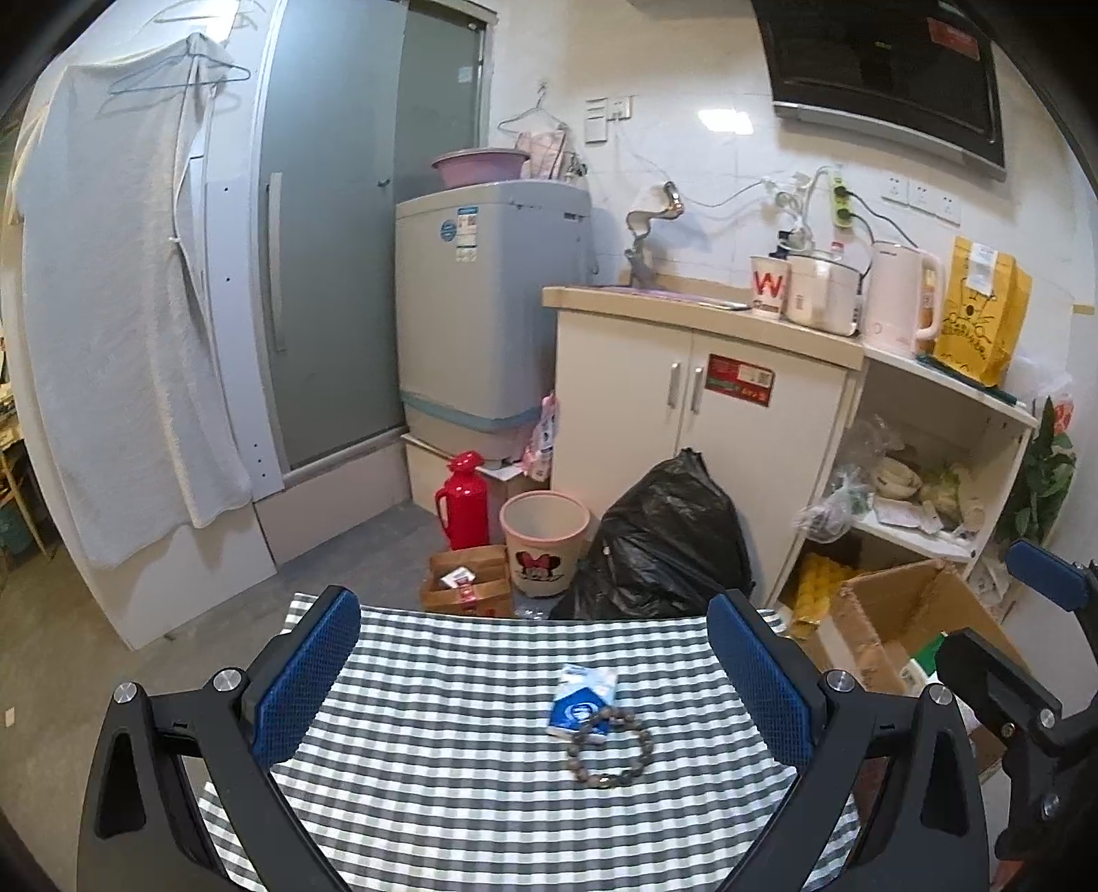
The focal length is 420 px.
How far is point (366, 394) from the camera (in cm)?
131.2
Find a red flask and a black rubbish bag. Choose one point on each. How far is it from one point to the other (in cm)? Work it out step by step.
Red flask: at (466, 493), depth ≈ 110.8 cm
Black rubbish bag: at (669, 546), depth ≈ 86.4 cm
Offset in the image plane ≈ 47.6 cm
Depth offset = 110.8 - 86.4 = 24.4 cm
Distance = √(offset in the image plane² + depth offset²) = √(47.6² + 24.4²) = 53.5 cm
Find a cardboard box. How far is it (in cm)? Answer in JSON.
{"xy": [489, 595], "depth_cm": 84.9}
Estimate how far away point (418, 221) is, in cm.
101.7
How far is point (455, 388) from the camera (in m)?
1.171
